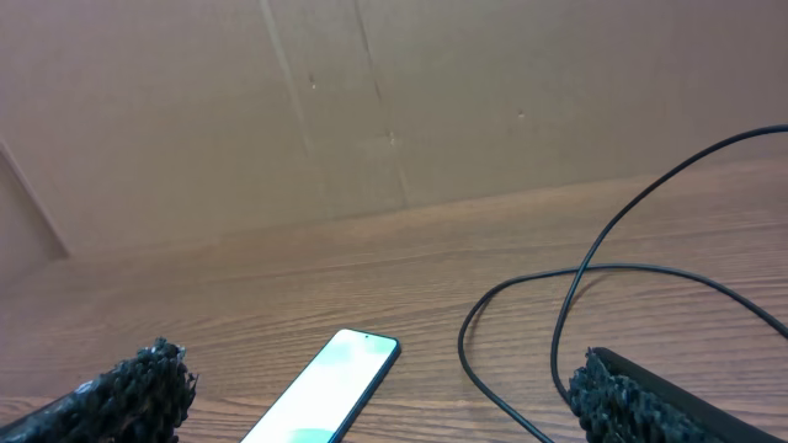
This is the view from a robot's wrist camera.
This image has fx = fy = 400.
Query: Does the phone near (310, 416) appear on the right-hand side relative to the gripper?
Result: No
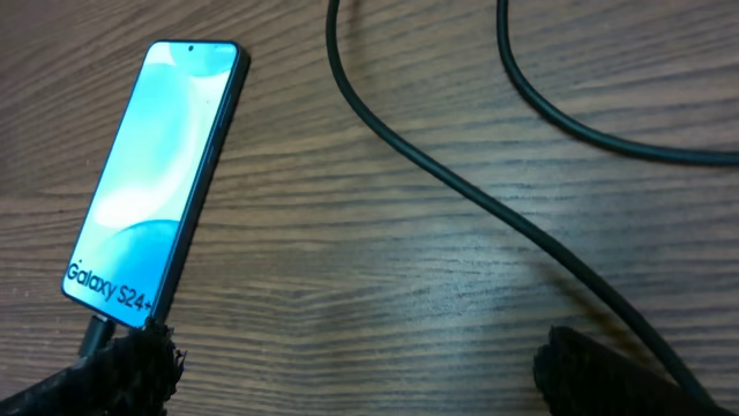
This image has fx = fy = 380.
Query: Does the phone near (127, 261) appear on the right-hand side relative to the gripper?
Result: No
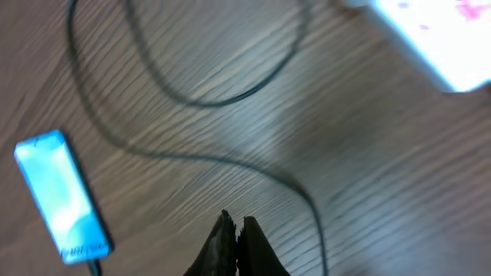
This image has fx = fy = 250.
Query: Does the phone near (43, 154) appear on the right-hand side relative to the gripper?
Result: No
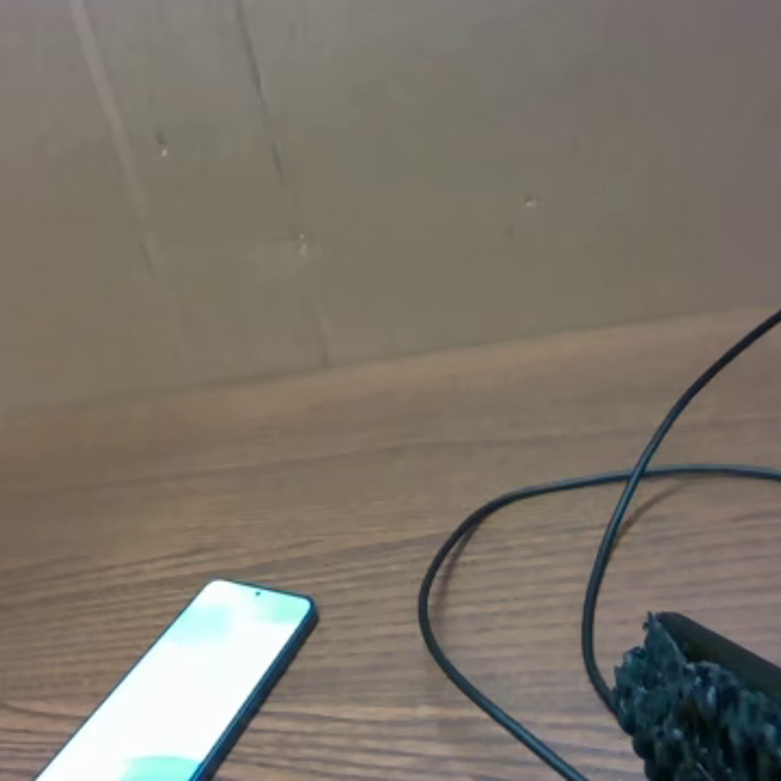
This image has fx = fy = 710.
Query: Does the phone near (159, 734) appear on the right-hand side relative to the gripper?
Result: No
